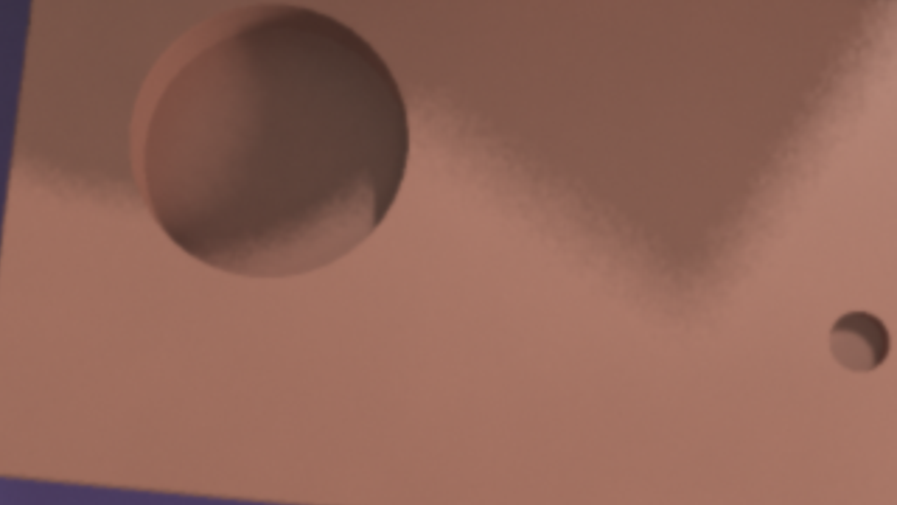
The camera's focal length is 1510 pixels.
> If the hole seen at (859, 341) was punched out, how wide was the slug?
0.9cm
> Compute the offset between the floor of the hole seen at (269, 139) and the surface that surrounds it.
1.2cm
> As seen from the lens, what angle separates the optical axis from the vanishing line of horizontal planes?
81 deg
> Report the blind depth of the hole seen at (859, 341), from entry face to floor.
0.4cm
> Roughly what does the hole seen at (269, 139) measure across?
4.2cm
